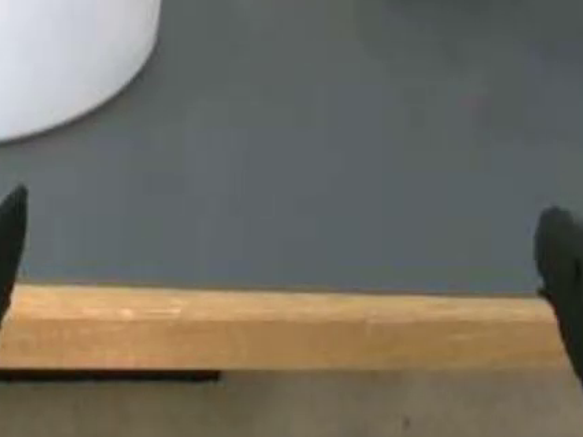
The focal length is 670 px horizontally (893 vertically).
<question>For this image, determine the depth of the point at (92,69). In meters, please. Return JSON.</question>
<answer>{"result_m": 0.310}</answer>
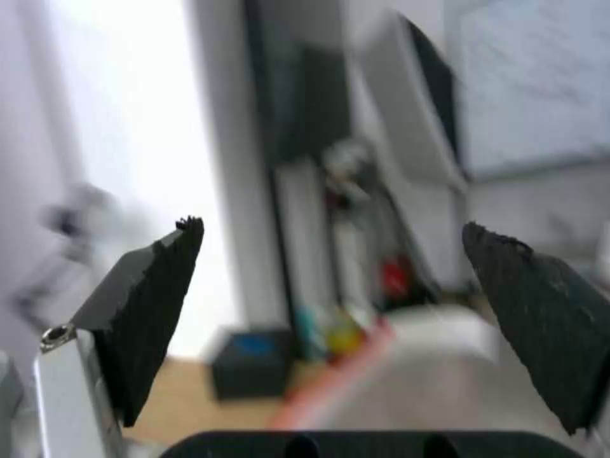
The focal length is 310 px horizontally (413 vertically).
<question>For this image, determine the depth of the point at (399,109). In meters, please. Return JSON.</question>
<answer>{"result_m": 1.644}</answer>
